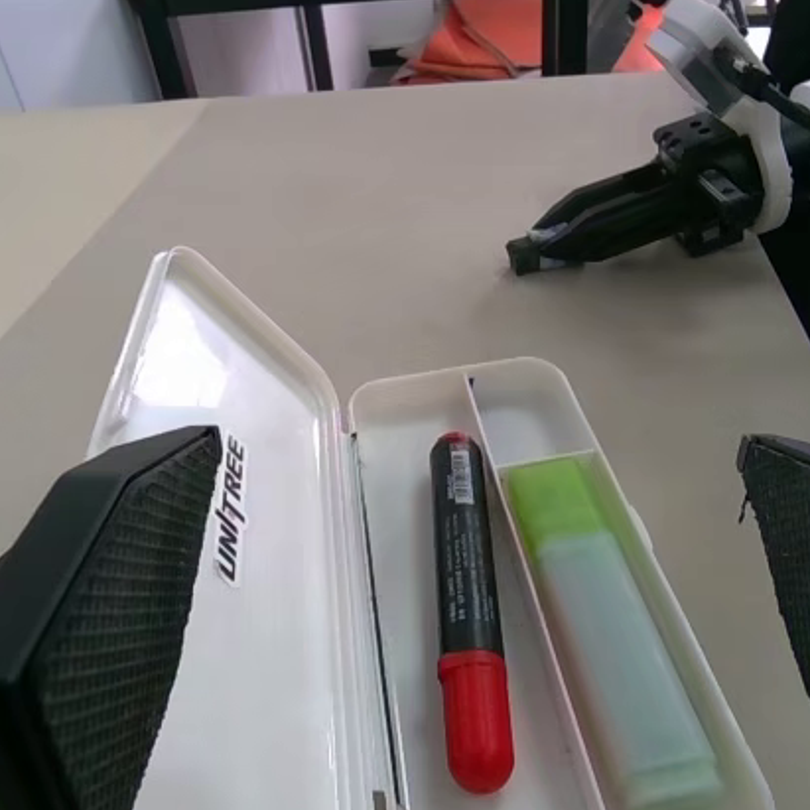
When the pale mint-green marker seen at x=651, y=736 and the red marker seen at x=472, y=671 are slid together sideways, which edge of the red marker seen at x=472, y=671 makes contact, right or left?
Right.
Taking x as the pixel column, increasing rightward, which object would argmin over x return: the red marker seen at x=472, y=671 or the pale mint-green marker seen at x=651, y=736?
The red marker.
